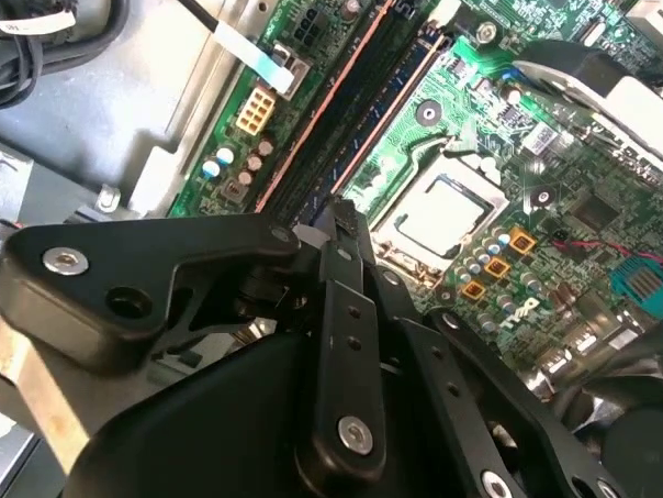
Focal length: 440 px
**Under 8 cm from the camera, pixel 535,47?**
no

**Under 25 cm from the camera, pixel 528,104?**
yes

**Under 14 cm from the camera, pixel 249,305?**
yes

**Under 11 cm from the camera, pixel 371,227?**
no

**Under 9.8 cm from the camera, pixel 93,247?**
yes

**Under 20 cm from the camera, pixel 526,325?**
no

